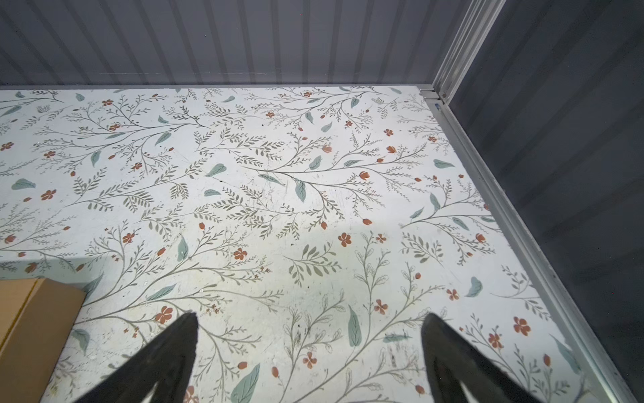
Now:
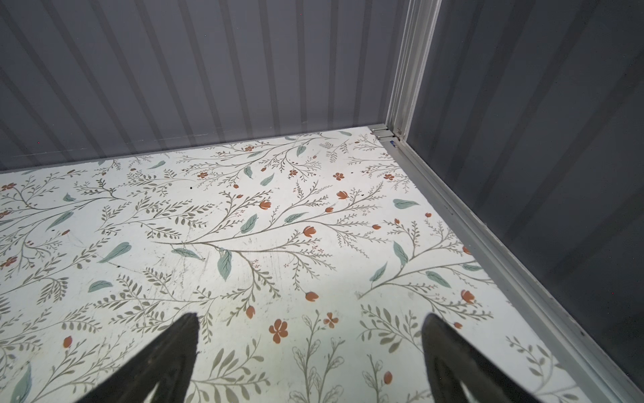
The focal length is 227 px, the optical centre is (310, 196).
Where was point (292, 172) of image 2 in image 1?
[347, 123]
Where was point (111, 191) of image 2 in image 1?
[195, 119]
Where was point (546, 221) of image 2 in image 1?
[556, 194]
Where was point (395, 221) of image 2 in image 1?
[434, 177]
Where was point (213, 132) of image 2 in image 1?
[273, 73]
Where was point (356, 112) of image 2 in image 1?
[407, 70]
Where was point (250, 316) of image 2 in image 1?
[324, 228]
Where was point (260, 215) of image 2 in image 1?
[323, 156]
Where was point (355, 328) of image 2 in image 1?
[398, 245]
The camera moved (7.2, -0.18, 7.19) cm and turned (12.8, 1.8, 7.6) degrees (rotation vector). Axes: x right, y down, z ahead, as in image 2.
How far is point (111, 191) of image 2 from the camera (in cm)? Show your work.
Same point in image 1: (195, 119)
Lens distortion: small
Without the rotation = (195, 119) rotated by (-12.8, -1.8, -7.6) degrees = (185, 187)
Disparity in x = 185 - 111 = 74 px
Pixels from centre = 185 - 310 = -125 px
Depth = (focal length * move right - pixels from centre * move ahead) / disparity = (227 * 7.2 - (-125) * 7.19) / 74 = (1634.4 - (-898.75)) / 74 = 2533.15 / 74 = 34.2 cm
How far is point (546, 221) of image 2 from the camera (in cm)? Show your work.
Same point in image 1: (556, 194)
Lens distortion: small
Without the rotation = (556, 194) rotated by (-12.8, -1.8, -7.6) degrees = (544, 213)
Disparity in y = 213 - 221 = -8 px, too small to triangulate
Depth by eye ≈ 24.0 cm
